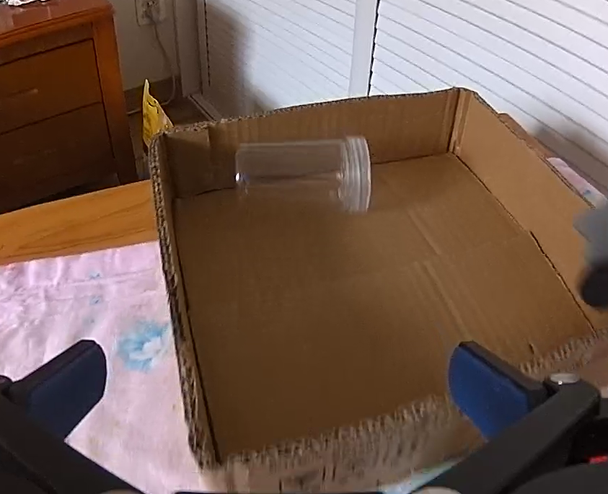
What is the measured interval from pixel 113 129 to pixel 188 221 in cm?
85.4

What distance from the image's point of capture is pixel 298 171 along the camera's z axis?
0.389m

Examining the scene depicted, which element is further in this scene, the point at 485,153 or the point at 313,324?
the point at 485,153

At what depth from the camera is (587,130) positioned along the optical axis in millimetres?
539

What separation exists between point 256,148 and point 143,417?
0.191m

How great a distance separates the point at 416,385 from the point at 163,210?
171 mm

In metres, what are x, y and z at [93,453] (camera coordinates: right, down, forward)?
(-0.112, 0.113, 0.261)

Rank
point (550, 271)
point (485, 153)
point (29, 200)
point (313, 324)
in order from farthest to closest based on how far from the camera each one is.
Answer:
point (29, 200), point (485, 153), point (550, 271), point (313, 324)

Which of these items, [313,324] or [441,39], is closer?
[313,324]

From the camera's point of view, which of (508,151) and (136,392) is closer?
(136,392)

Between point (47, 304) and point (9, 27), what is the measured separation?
796mm

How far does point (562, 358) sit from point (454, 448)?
0.072 m

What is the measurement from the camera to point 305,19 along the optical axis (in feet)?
3.240

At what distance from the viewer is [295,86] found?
112.9 cm

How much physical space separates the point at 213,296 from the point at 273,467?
0.487 ft

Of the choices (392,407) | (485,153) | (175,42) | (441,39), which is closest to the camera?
(392,407)

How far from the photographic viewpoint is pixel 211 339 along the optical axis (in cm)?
30.2

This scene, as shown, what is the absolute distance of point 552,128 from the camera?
58.3 centimetres

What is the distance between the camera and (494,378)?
116 millimetres

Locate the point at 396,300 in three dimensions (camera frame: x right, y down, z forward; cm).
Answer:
(5.7, 3.3, 32.6)

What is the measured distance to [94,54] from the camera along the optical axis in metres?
0.976

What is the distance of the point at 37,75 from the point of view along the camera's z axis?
0.930 metres

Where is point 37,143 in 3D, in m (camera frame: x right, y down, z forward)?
(-0.567, -0.216, 1.030)
